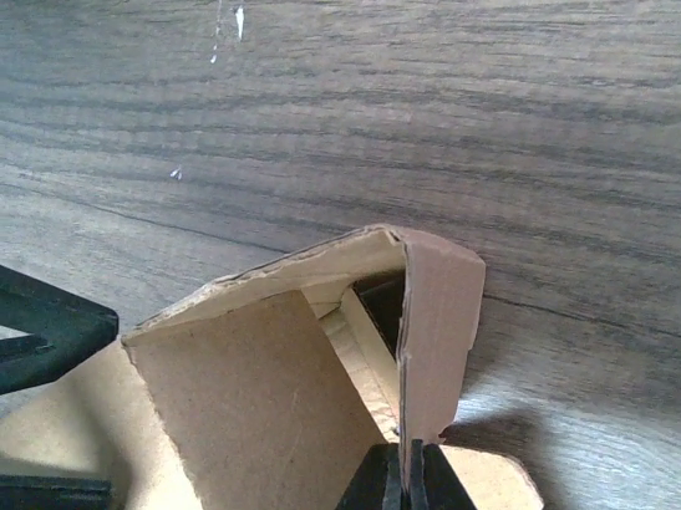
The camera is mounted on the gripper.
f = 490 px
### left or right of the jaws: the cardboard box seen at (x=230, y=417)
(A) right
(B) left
B

